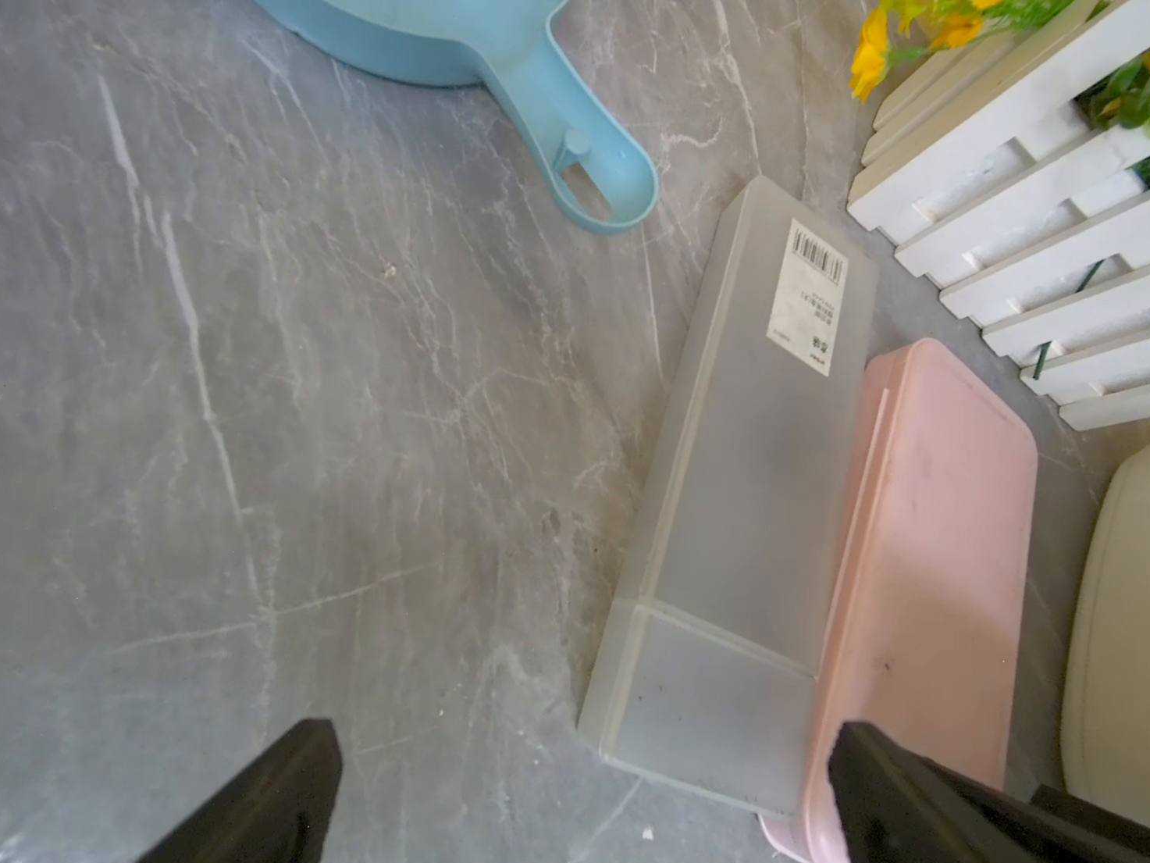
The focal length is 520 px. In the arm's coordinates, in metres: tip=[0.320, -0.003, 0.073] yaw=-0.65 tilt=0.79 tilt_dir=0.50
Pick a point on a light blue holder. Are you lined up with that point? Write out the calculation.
Light blue holder: pixel (443, 44)
Going straight down, the gripper lands at: (485, 686)
Offset right in the image ≈ -0.027 m
Offset up in the image ≈ 0.188 m
Image right, in the arm's axes = (cos(yaw), sin(yaw)) = (cos(-0.65), sin(-0.65)) = (0.796, -0.605)
Image up, in the arm's axes = (-sin(yaw), cos(yaw)) = (0.605, 0.796)
Move = offset right × image right + offset up × image up = -0.027 × (0.796, -0.605) + 0.188 × (0.605, 0.796) = (0.092, 0.166) m
New position = tip + move = (0.320, -0.003) + (0.092, 0.166) = (0.412, 0.163) m
Distance to move = √(0.092² + 0.166²) = 0.190 m
Lined up (within 0.02 m)? 0.190 ≥ 0.02, so no
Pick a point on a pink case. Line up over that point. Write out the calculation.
Pink case: pixel (923, 632)
Going straight down, the gripper lands at: (485, 686)
Offset right in the image ≈ 0.158 m
Offset up in the image ≈ 0.012 m
Image right, in the arm's axes = (cos(yaw), sin(yaw)) = (cos(-0.65), sin(-0.65)) = (0.796, -0.605)
Image up, in the arm's axes = (-sin(yaw), cos(yaw)) = (0.605, 0.796)
Move = offset right × image right + offset up × image up = 0.158 × (0.796, -0.605) + 0.012 × (0.605, 0.796) = (0.133, -0.086) m
New position = tip + move = (0.320, -0.003) + (0.133, -0.086) = (0.453, -0.089) m
Distance to move = √(0.133² + (-0.086)²) = 0.158 m
Lined up before moving (within 0.02 m)? 0.158 ≥ 0.02, so no
